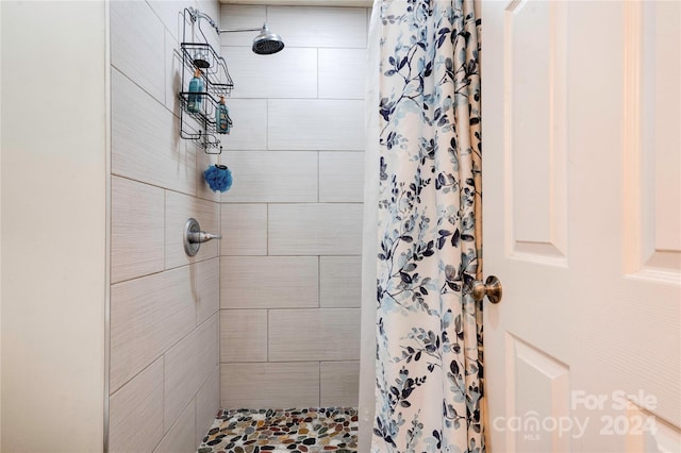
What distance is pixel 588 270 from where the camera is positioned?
521 mm

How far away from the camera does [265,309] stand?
5.55 feet

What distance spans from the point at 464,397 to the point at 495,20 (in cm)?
93

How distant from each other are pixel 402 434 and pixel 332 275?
903mm

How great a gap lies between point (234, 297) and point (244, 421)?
61 cm

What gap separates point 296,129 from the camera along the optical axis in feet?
5.58

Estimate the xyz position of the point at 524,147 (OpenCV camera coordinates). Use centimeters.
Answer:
(39, -17, 69)

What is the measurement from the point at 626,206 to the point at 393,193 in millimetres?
531

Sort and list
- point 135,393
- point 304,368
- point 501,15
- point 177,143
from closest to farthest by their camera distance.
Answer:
1. point 501,15
2. point 135,393
3. point 177,143
4. point 304,368

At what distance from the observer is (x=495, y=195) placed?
2.56ft

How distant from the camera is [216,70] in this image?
155 cm

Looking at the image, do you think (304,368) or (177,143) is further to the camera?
(304,368)

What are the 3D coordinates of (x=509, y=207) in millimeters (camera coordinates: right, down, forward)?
(384, -42, 735)

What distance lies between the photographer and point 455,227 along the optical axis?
2.78 ft

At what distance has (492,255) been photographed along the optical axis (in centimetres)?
79

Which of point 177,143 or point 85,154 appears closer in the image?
point 85,154

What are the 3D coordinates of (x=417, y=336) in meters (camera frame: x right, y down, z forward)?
(0.22, 0.31, 0.90)

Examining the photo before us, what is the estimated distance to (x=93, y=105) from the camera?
76cm

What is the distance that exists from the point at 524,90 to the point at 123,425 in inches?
49.4

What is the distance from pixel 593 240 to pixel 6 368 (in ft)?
4.05

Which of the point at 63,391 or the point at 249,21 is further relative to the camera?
the point at 249,21

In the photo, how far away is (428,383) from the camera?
888 millimetres

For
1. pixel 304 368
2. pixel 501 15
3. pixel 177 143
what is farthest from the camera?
pixel 304 368
